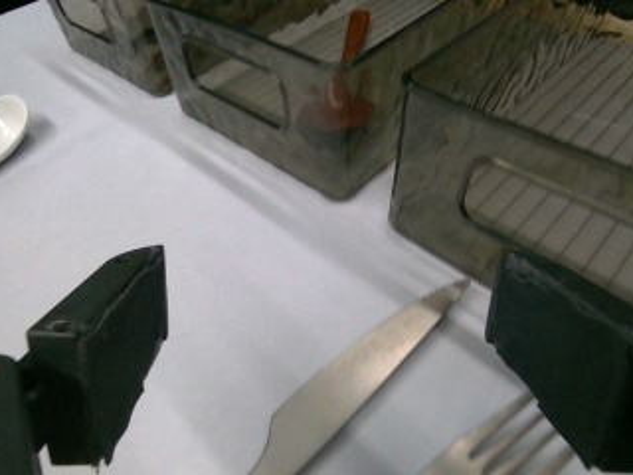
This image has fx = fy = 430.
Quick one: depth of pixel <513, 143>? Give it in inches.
Estimated at 5.4 in.
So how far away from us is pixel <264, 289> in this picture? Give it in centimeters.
19.3 cm, roughly.
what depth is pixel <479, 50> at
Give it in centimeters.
19.0 cm, roughly.
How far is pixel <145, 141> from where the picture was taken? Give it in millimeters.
About 273 mm from the camera.
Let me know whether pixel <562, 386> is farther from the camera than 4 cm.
yes
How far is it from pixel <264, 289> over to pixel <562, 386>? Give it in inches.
5.3 in or so.
